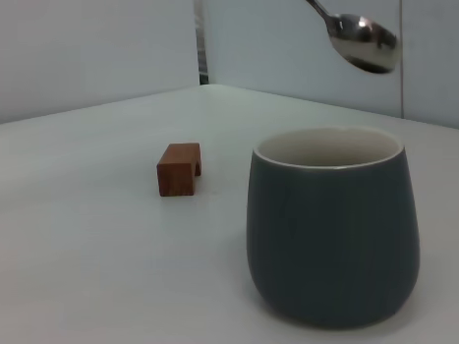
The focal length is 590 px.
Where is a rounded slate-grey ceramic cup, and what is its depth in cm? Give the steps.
Position in the image: (331, 236)
Opposite edges: (247, 228), (417, 228)
Size in pixels = 417 - 247 = 170 px
Physical size ≈ 8.8 cm
Depth = focal length × physical size / size in pixels = 590 × 8.8 / 170 = 30.5 cm
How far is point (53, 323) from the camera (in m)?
0.336
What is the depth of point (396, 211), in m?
0.295
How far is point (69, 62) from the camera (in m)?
0.899
